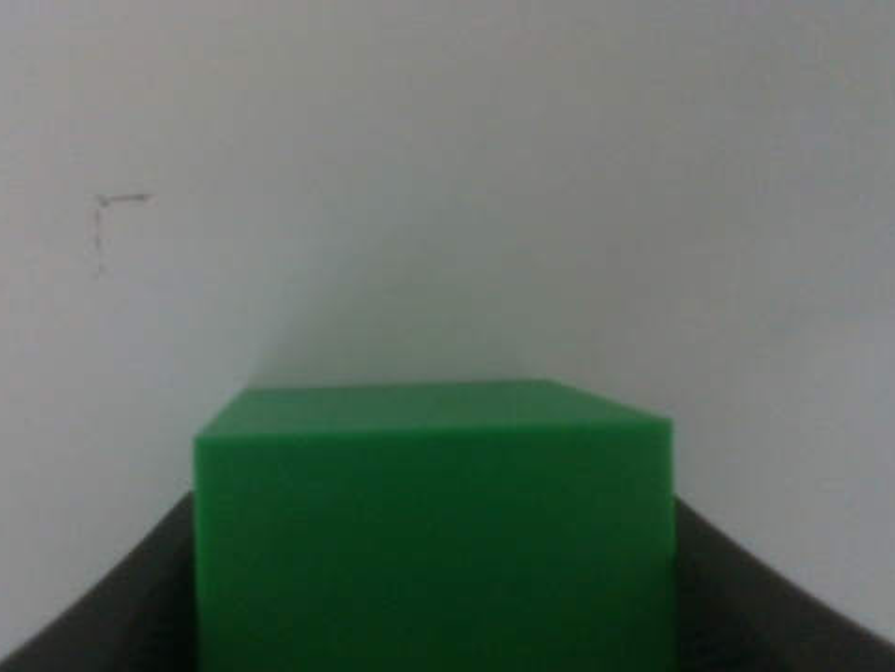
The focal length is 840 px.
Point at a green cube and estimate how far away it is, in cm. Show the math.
Pixel: (437, 519)
Edge pixels: (196, 526), (672, 526)
Size in the image = 672 - 196 = 476 px
Physical size ≈ 5.3 cm
Distance = focal length × physical size / size in the image = 840 × 5.3 / 476 = 9.4 cm
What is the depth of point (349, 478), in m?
0.090
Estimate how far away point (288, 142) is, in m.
0.138
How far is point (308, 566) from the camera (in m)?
0.089
